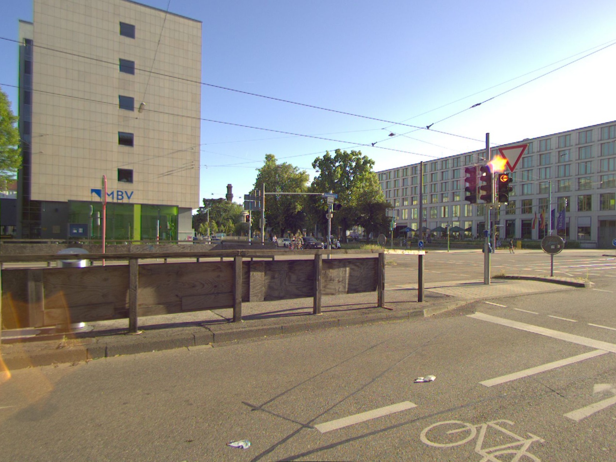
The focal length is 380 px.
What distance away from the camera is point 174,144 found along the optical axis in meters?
38.3

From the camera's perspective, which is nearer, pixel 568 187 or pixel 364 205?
pixel 364 205

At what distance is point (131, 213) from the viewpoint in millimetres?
32131

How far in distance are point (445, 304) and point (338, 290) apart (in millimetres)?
2460

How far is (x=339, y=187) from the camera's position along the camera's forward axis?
65722 millimetres

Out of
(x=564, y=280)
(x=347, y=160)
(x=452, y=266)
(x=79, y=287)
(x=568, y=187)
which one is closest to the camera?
(x=79, y=287)

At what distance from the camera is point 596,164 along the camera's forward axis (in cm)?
7175

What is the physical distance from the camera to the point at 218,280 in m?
5.65

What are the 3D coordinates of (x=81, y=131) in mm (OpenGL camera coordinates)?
(-20293, 8509, -34396)

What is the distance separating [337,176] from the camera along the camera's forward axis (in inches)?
2594

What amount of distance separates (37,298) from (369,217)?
5748 cm

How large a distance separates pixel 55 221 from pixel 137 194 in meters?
7.04

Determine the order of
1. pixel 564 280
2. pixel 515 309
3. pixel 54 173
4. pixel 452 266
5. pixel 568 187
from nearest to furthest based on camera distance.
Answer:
pixel 515 309 < pixel 564 280 < pixel 452 266 < pixel 54 173 < pixel 568 187

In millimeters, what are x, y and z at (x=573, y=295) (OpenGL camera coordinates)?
(6537, -1525, -9183)

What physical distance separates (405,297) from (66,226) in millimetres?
29950

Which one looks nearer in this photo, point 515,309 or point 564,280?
point 515,309

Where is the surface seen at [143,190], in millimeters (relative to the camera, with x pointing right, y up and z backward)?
(-15853, 3710, -36882)

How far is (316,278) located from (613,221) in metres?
84.3

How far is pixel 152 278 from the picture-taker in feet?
17.2

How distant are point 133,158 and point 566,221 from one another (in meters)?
80.0

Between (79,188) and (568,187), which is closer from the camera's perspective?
(79,188)

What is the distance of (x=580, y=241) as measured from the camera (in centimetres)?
7037

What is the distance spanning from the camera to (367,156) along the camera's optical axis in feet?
222
